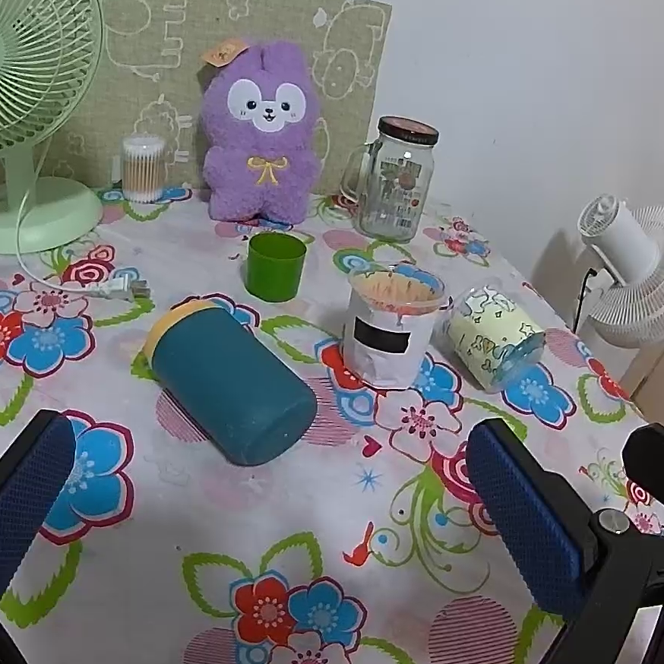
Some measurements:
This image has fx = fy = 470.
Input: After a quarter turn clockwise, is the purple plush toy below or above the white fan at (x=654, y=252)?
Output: above
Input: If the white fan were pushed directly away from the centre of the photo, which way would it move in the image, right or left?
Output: right
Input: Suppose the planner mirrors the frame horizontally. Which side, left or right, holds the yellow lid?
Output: right
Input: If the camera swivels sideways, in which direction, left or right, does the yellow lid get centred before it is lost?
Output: left
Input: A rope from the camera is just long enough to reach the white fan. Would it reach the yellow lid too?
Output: yes
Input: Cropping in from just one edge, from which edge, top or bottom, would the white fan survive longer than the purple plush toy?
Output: top
